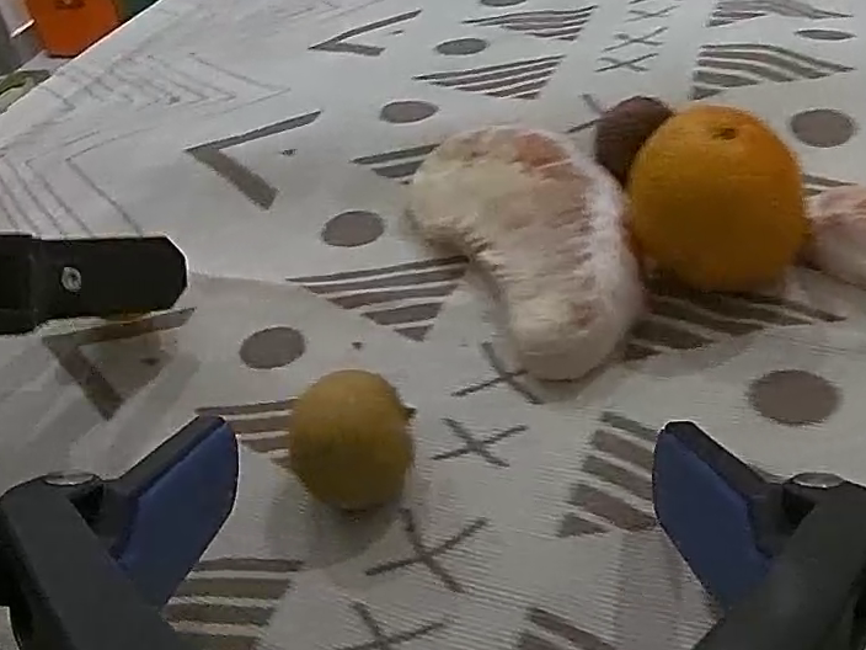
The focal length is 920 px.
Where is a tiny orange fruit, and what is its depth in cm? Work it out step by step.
Pixel: (712, 186)
Opposite edges: (717, 106), (717, 291)
Size in pixels = 291 − 106 = 185 px
Physical size ≈ 4.1 cm
Depth = focal length × physical size ÷ size in pixels = 920 × 4.1 ÷ 185 = 20.4 cm
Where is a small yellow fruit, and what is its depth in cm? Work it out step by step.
Pixel: (351, 442)
Opposite edges: (351, 371), (351, 510)
Size in pixels = 510 − 371 = 139 px
Physical size ≈ 2.8 cm
Depth = focal length × physical size ÷ size in pixels = 920 × 2.8 ÷ 139 = 18.5 cm
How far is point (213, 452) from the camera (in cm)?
12.2
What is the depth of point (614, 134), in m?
0.234
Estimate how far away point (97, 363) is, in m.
0.238
